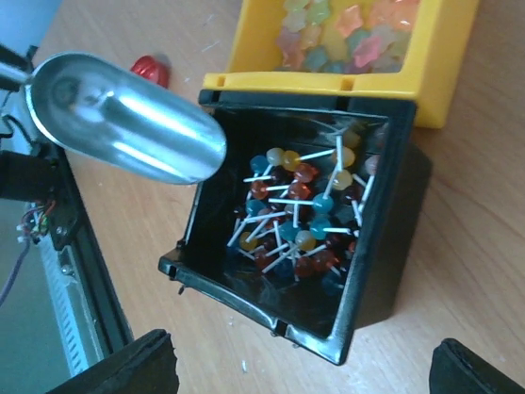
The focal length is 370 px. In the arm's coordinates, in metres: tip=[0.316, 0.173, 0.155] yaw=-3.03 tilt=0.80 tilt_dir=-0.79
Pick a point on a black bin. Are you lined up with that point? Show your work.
Black bin: pixel (382, 124)
Spot straight below the gripper: (440, 315)
Error right in the image ≈ -0.007 m
Error up in the image ≈ 0.092 m
Image right, in the arm's axes = (cos(yaw), sin(yaw)) = (cos(-3.03), sin(-3.03)) = (-0.994, -0.111)
Image up, in the arm's axes = (-sin(yaw), cos(yaw)) = (0.111, -0.994)
Move = error right · image right + error up · image up = -0.007 · (-0.994, -0.111) + 0.092 · (0.111, -0.994) = (0.017, -0.091) m
Goal = tip + move = (0.316, 0.173) + (0.017, -0.091) = (0.333, 0.082) m
Length of the move = √(0.017² + (-0.091)²) = 0.093 m
Lined up (within 0.02 m)? 0.093 ≥ 0.02, so no
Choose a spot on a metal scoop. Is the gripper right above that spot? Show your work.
Metal scoop: pixel (99, 110)
Spot straight below the gripper: (440, 315)
Error right in the image ≈ -0.160 m
Error up in the image ≈ 0.118 m
Image right, in the arm's axes = (cos(yaw), sin(yaw)) = (cos(-3.03), sin(-3.03)) = (-0.994, -0.111)
Image up, in the arm's axes = (-sin(yaw), cos(yaw)) = (0.111, -0.994)
Move = error right · image right + error up · image up = -0.160 · (-0.994, -0.111) + 0.118 · (0.111, -0.994) = (0.172, -0.100) m
Goal = tip + move = (0.316, 0.173) + (0.172, -0.100) = (0.488, 0.073) m
Length of the move = √(0.172² + (-0.100)²) = 0.199 m
Lined up (within 0.02 m)? 0.199 ≥ 0.02, so no
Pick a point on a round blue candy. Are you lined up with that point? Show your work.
Round blue candy: pixel (321, 205)
Spot straight below the gripper: (440, 315)
Error right in the image ≈ -0.071 m
Error up in the image ≈ 0.070 m
Image right, in the arm's axes = (cos(yaw), sin(yaw)) = (cos(-3.03), sin(-3.03)) = (-0.994, -0.111)
Image up, in the arm's axes = (-sin(yaw), cos(yaw)) = (0.111, -0.994)
Move = error right · image right + error up · image up = -0.071 · (-0.994, -0.111) + 0.070 · (0.111, -0.994) = (0.078, -0.062) m
Goal = tip + move = (0.316, 0.173) + (0.078, -0.062) = (0.394, 0.111) m
Length of the move = √(0.078² + (-0.062)²) = 0.100 m
Lined up (within 0.02 m)? 0.100 ≥ 0.02, so no
